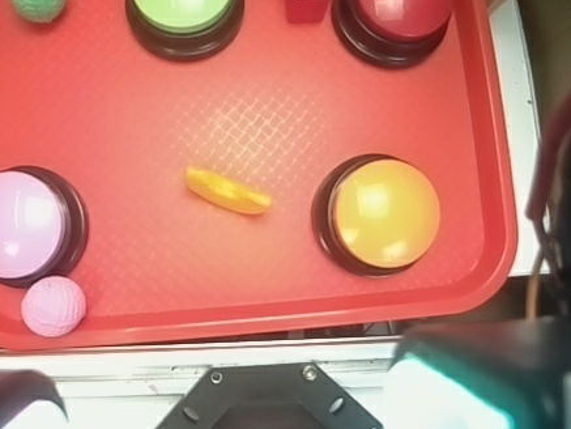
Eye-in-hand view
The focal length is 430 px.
Of the red tray near column 493, row 147 and the orange wedge near column 228, row 191, the camera is closer to the orange wedge.
The direct distance between the orange button near column 386, row 212 and the red tray near column 493, row 147 works out to 11.1 centimetres.
The actual distance between the whole tray near column 225, row 284 and the orange wedge near column 228, row 191 is close to 6.8 centimetres.
The actual distance between the point at column 456, row 124 and the point at column 239, row 96 is close to 16.8 centimetres.
The photo places the point at column 127, row 223 at a depth of 30.2 centimetres.
